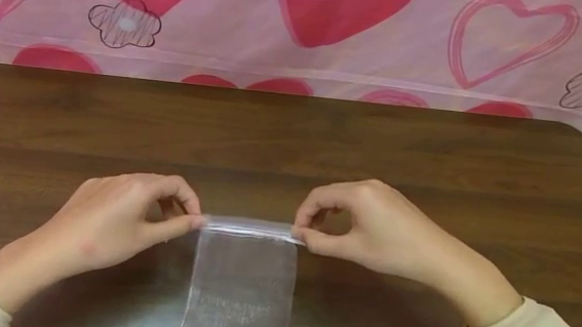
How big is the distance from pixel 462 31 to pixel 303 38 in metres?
0.191

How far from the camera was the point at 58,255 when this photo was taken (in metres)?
0.326

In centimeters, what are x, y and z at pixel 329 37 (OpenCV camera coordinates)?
(4.6, -17.0, 57.0)

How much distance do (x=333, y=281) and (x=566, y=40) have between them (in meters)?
0.435

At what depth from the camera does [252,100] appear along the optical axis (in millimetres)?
645

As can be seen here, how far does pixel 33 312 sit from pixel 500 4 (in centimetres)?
60.0

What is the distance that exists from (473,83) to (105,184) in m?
0.511

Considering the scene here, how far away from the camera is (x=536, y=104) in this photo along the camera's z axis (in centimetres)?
71.2

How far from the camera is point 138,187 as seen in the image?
1.180 ft

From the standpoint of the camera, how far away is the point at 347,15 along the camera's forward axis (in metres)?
0.538

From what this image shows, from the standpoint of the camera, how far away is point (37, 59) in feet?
1.949

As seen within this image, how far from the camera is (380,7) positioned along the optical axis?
1.768 feet

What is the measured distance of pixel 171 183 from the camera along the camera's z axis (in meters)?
0.386

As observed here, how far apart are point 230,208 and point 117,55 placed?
27.1 cm

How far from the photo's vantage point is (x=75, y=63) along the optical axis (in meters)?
0.603

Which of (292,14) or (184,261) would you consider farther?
(292,14)

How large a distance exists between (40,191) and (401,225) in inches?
14.61

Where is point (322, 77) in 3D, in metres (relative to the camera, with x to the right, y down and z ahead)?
(0.043, -0.129, 0.639)

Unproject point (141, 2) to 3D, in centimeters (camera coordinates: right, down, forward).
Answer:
(-17.3, -20.8, 52.1)
